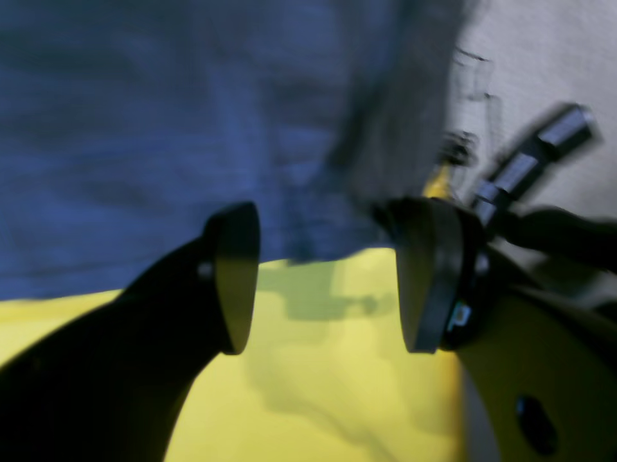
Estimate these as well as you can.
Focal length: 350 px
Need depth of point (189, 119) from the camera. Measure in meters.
Approx. 0.171 m.
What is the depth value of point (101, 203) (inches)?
Approx. 7.5 in.
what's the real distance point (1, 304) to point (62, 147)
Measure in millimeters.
Approx. 114 mm.
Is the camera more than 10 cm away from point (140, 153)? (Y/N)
Y.
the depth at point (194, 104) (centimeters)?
Approx. 16.8 cm.
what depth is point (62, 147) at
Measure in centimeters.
Approx. 18.2 cm.
